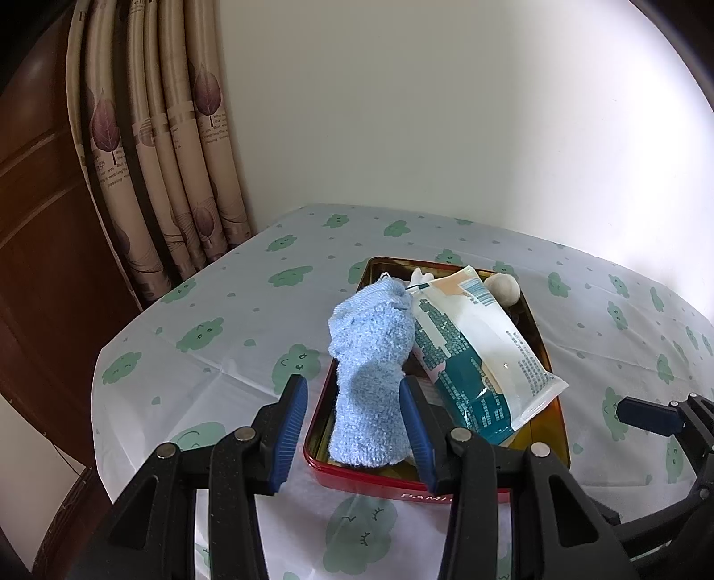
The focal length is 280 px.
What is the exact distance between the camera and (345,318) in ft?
0.571

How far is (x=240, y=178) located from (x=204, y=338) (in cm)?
62.2

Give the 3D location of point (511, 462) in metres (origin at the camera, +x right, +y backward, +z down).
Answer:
(0.049, -0.064, 0.047)

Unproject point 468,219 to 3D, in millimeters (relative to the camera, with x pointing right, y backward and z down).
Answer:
(239, -504, -182)

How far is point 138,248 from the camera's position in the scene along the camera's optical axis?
0.504 meters

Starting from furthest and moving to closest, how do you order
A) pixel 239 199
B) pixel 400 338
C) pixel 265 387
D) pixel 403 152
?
pixel 239 199
pixel 403 152
pixel 265 387
pixel 400 338

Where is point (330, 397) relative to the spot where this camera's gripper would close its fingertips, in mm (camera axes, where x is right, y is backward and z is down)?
(-14, -44, 24)

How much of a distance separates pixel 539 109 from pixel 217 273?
24.74 inches

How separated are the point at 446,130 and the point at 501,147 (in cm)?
10.7

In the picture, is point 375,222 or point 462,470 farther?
point 375,222

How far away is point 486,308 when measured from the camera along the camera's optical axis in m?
0.181

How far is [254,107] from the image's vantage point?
54.0 cm

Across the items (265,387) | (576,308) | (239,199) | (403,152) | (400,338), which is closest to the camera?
(400,338)

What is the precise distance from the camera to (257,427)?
0.259ft

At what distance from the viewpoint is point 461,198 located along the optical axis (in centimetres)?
48.7

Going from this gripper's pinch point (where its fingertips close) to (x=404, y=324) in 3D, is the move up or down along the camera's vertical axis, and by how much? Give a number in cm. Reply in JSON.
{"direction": "up", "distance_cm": 2.5}

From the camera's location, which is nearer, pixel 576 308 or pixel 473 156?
pixel 576 308

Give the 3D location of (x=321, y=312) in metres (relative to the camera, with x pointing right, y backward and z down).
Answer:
(-0.036, -0.321, 0.005)

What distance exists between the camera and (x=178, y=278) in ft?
2.165

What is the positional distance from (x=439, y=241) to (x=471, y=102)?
0.918 feet

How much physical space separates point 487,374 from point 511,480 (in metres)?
0.098

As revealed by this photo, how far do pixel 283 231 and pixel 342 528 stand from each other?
0.497 m

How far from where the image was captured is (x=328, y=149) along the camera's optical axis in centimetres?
54.7

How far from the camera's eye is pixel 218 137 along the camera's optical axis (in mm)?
573

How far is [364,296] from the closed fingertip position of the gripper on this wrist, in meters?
0.060

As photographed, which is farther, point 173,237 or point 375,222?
point 173,237

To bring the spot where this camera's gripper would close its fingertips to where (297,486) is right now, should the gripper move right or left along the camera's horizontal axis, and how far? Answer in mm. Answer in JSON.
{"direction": "left", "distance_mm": 38}
